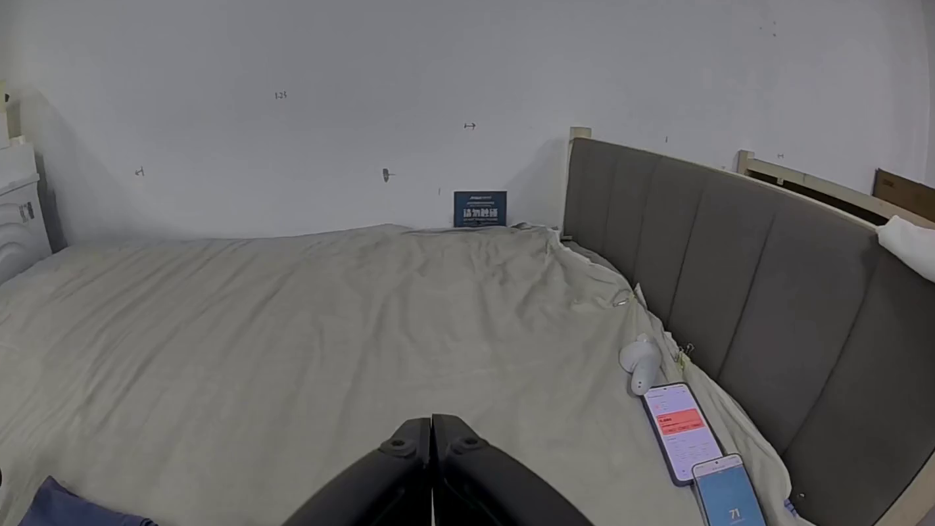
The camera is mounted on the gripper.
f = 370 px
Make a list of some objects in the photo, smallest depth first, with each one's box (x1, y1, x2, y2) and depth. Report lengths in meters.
smartphone: [642, 383, 723, 486], 0.365 m
dark blue box: [454, 191, 507, 227], 1.235 m

